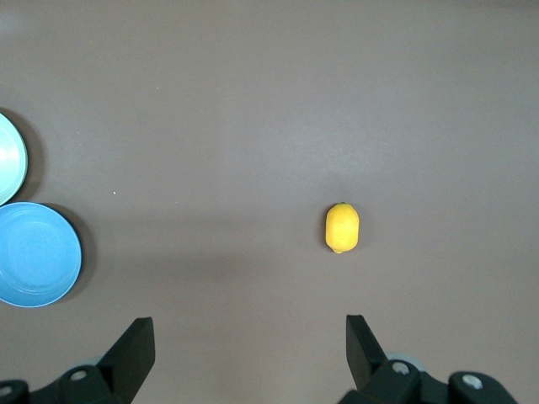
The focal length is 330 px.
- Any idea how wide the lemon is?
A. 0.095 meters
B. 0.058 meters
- B. 0.058 meters
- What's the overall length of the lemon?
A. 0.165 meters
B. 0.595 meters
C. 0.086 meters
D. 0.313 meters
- C. 0.086 meters
